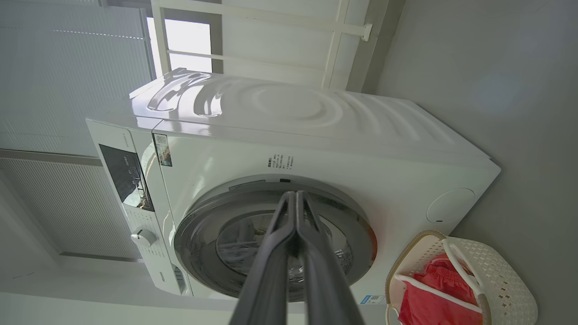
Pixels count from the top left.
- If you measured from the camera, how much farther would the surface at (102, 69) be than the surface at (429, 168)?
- Approx. 0.868 m.
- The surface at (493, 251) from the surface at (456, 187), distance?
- Approx. 0.141 m.
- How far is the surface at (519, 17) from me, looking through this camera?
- Approx. 0.428 m.
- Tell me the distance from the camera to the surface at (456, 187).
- Approx. 0.451 m.
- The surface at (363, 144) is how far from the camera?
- Approx. 0.442 m.
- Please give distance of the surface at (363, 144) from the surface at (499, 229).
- Approx. 0.341 m.
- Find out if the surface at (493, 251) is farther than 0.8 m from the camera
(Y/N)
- N.
